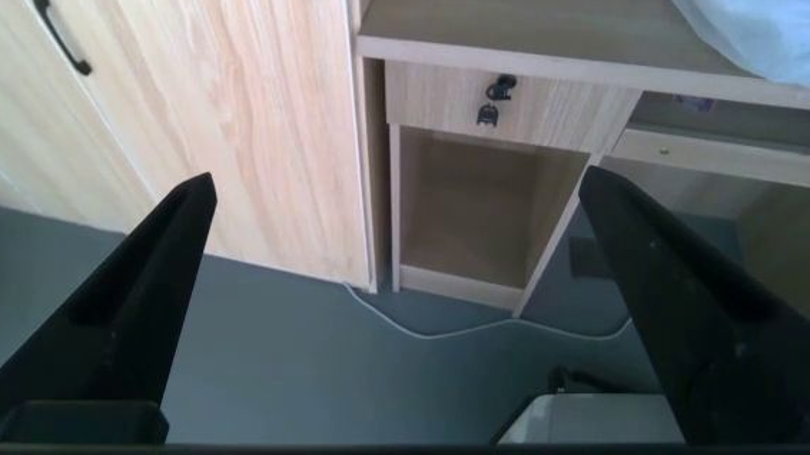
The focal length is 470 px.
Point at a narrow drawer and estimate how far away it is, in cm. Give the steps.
Pixel: (560, 113)
Endpoints: (387, 91), (624, 122)
Apparent span = √((624 - 387)² + (122 - 91)²) = 239 px
Real span ≈ 29.5 cm
Distance = focal length × real span / apparent span = 470 × 29.5 / 239 = 58.0 cm
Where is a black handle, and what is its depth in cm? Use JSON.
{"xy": [42, 2], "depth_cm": 58.8}
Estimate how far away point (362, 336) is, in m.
1.046
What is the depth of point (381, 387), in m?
0.976
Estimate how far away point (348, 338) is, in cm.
104.4
